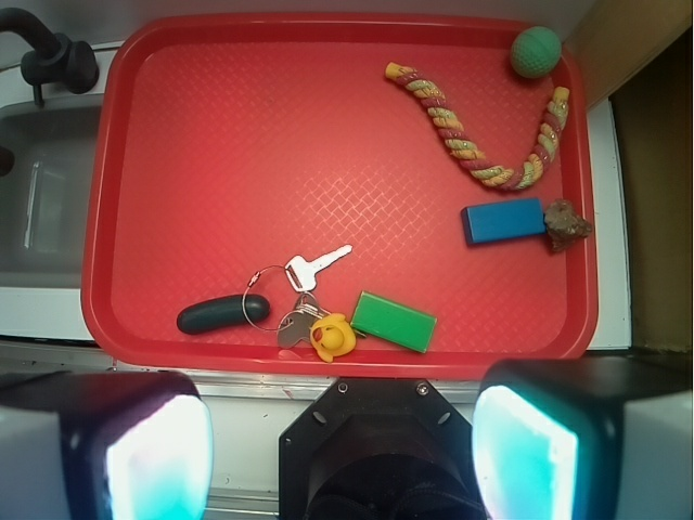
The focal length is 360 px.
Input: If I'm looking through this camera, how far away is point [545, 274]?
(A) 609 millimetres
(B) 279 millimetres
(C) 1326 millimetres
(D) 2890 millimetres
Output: B
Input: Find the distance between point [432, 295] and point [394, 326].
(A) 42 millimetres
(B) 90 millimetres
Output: A
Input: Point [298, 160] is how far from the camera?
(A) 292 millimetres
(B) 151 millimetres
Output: A
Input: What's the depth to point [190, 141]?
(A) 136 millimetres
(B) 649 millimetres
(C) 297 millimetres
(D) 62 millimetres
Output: C
